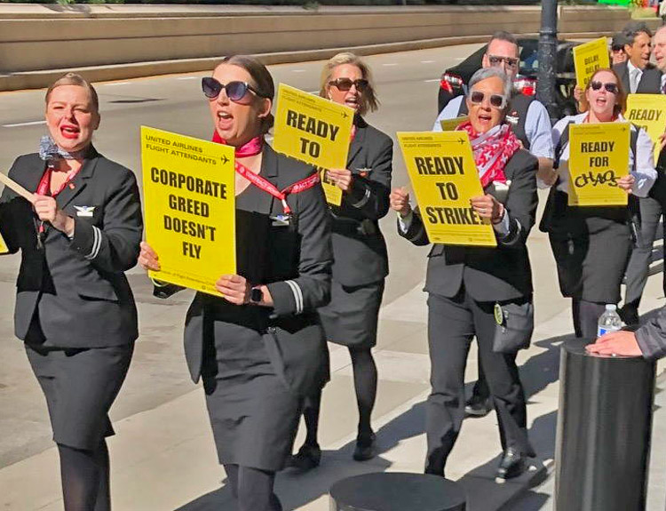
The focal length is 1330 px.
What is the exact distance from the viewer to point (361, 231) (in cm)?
655

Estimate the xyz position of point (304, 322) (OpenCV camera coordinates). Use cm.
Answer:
(-10, 24, 477)

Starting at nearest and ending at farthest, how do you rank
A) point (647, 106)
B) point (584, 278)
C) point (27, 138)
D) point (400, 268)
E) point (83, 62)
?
point (584, 278) < point (647, 106) < point (400, 268) < point (27, 138) < point (83, 62)

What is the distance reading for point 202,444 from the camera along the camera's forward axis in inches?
270

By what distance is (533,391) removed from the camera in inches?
312

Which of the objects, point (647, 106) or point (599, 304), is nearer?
point (599, 304)

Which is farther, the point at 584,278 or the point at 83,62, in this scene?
the point at 83,62

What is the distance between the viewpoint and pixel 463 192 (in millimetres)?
5805

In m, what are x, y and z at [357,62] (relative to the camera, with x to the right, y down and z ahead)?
(0.12, -0.95, 6.54)

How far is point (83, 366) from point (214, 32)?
26949mm

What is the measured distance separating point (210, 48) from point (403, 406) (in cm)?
2461

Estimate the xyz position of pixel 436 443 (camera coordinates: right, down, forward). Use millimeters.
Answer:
(463, 839, 5961)

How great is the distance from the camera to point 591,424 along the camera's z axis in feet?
15.0

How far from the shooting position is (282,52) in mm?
33906

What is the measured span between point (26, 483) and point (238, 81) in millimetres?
2603

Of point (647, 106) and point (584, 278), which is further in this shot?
point (647, 106)

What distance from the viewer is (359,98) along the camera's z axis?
6492mm

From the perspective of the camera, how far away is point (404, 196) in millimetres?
5965

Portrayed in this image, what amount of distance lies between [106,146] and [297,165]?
13535 millimetres

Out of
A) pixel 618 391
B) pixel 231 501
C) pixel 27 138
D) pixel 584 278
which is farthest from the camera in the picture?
pixel 27 138

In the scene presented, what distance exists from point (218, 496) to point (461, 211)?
67.7 inches

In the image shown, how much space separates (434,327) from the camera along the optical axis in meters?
6.09

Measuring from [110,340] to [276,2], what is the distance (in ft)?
102
